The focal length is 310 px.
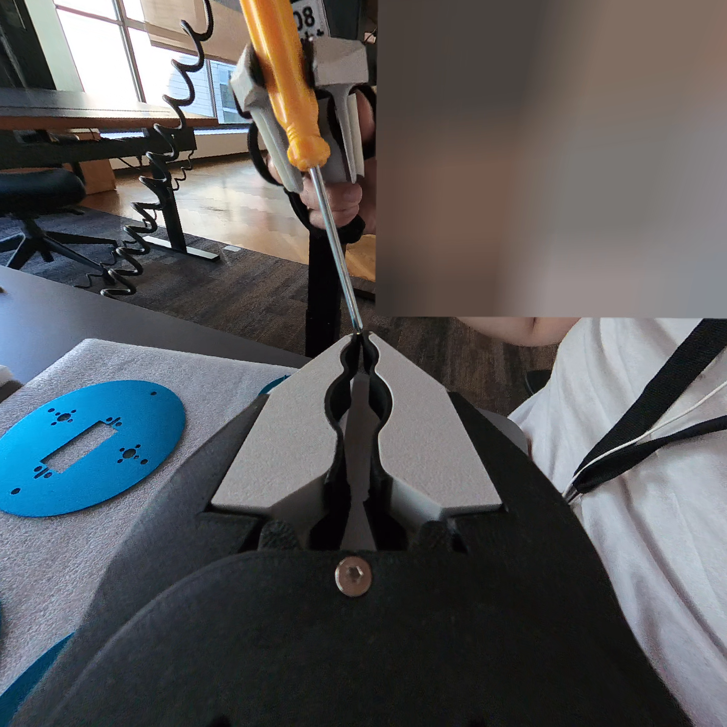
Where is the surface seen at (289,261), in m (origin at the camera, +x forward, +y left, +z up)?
(2.173, 0.530, 0.730)

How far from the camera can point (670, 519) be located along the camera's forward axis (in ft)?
0.541

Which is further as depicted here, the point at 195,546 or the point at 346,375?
the point at 346,375

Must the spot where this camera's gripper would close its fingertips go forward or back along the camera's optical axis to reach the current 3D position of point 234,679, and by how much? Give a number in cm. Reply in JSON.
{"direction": "back", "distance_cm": 11.3}

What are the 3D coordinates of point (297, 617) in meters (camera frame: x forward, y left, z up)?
(0.046, 0.010, -0.038)

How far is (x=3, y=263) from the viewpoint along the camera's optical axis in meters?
1.604

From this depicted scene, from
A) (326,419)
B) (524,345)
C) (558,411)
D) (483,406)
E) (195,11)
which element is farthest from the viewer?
(195,11)

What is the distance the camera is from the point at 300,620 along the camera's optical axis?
4.5 cm

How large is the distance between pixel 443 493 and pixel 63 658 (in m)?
0.067

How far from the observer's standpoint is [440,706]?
0.038 metres

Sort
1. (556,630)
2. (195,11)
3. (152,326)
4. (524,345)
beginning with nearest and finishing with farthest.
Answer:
(556,630)
(152,326)
(524,345)
(195,11)

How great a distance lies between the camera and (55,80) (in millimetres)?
2391

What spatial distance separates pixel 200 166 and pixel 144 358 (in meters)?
4.856

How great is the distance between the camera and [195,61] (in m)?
3.745

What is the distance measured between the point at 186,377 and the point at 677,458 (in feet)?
1.197

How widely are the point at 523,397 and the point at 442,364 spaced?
15.32 inches

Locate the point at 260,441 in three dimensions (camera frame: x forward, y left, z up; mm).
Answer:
(79, 27, -20)

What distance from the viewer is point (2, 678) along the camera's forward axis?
0.139 metres

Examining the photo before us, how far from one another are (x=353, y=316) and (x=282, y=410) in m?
0.066

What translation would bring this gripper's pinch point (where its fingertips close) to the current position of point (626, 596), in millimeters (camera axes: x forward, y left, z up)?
(24, -153, -150)

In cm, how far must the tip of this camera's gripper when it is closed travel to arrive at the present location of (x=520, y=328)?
29.2

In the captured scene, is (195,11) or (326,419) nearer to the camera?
(326,419)

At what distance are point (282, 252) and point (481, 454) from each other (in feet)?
8.012

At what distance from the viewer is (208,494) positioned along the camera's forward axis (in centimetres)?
6.7

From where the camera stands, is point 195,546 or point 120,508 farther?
point 120,508

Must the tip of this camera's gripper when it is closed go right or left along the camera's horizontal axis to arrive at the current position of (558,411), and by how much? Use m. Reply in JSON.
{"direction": "right", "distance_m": 0.163}

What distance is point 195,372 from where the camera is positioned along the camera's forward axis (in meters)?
0.299
